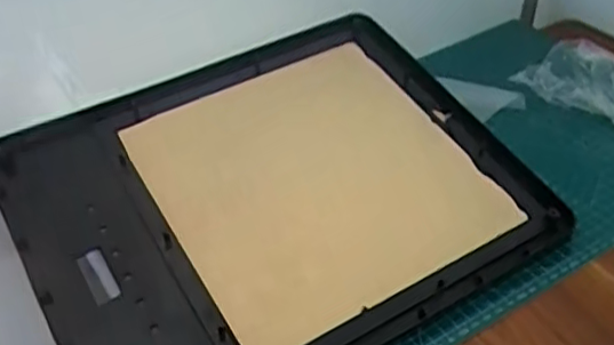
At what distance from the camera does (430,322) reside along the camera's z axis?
440 mm

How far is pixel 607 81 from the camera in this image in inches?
23.86

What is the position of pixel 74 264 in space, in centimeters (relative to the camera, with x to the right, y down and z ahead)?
(-15.5, 6.1, 46.6)

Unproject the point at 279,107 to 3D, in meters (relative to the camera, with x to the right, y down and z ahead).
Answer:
(-0.023, -0.054, 0.584)

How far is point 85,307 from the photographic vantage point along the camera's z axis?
0.462 meters

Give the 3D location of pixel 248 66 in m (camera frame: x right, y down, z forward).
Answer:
(-0.050, -0.090, 0.594)

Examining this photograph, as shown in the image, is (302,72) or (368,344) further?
(302,72)

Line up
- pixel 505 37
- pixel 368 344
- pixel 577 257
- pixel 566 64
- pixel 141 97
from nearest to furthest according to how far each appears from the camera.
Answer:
pixel 368 344 < pixel 577 257 < pixel 141 97 < pixel 566 64 < pixel 505 37

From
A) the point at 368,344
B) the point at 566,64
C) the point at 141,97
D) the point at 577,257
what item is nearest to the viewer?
the point at 368,344

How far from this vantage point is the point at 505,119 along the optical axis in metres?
0.607

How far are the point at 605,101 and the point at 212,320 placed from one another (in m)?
0.388

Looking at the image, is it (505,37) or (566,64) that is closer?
(566,64)

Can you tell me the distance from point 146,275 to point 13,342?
27.9cm

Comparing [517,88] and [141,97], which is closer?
[141,97]

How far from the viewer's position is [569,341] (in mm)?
423

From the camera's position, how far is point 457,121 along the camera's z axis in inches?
21.98

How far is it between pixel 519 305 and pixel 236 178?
0.233 m

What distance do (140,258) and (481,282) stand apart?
22.6 cm

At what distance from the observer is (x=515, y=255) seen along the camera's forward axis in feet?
1.557

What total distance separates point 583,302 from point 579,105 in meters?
0.217

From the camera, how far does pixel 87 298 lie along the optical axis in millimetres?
459

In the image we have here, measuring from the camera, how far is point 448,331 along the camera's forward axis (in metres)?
0.438

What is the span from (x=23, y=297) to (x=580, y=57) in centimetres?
53.6
